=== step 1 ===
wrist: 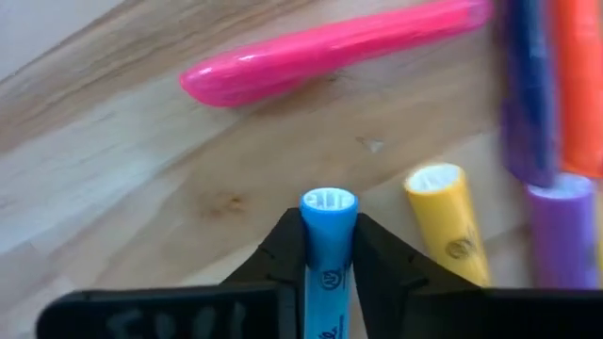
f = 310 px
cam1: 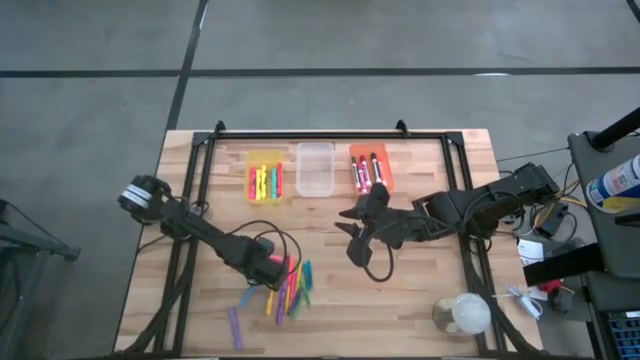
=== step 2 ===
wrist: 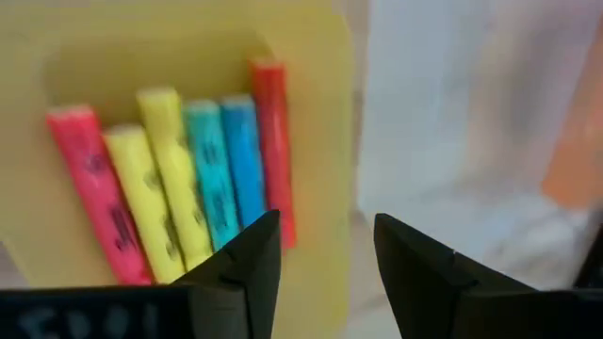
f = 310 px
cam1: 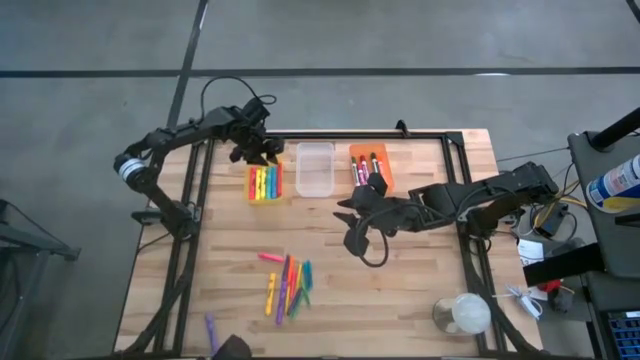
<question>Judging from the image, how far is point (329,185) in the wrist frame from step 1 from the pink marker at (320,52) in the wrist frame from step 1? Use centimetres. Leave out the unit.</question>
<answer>4.4</answer>
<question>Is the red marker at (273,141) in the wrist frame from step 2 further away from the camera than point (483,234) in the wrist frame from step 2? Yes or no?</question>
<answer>No</answer>
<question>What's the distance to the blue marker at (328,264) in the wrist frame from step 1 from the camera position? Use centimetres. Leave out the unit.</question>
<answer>9.5</answer>
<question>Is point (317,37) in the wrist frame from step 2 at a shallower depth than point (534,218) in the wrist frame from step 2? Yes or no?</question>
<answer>Yes</answer>
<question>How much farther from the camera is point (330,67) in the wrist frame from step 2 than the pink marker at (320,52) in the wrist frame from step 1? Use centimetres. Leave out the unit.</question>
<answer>10.3</answer>
